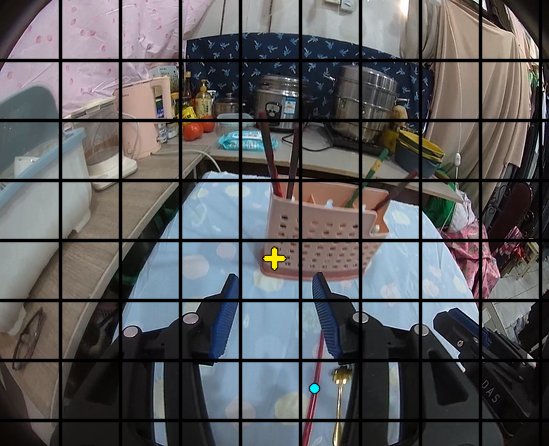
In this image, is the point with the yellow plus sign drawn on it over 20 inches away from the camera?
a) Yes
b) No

b)

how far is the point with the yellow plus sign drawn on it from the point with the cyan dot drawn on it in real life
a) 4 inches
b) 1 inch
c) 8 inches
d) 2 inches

c)

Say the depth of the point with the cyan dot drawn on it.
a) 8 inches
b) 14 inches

a)

